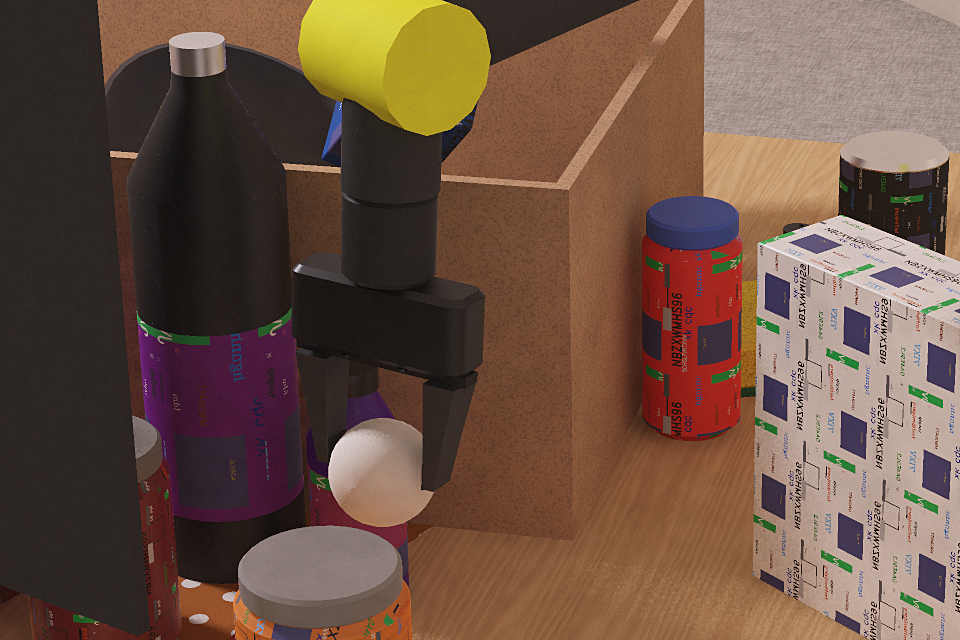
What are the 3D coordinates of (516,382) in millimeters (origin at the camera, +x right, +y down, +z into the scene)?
(21, 36, 1610)

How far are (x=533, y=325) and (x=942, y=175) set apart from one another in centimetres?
43.1

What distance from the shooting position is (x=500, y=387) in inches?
63.54

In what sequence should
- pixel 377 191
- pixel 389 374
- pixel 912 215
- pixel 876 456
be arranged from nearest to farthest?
pixel 377 191 < pixel 876 456 < pixel 389 374 < pixel 912 215

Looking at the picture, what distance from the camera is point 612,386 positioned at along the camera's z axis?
1.715 m

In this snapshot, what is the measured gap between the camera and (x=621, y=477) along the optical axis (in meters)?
1.715

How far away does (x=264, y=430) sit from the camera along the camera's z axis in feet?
5.167

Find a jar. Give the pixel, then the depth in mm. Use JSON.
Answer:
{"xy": [691, 318], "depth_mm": 1718}

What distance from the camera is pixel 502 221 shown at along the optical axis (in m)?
1.572

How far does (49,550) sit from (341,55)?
0.907 ft

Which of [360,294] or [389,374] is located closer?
[360,294]

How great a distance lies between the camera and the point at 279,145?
180.7 centimetres

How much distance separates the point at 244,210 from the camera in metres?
1.519

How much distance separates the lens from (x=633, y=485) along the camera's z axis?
1705mm

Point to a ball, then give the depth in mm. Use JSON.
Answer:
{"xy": [379, 472], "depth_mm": 1434}

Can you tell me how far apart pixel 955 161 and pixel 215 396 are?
2.765 feet

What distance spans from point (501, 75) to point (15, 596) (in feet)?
1.853

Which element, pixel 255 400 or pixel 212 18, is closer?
pixel 255 400

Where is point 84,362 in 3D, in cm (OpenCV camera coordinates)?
(-17.6, 1.9, 124.7)
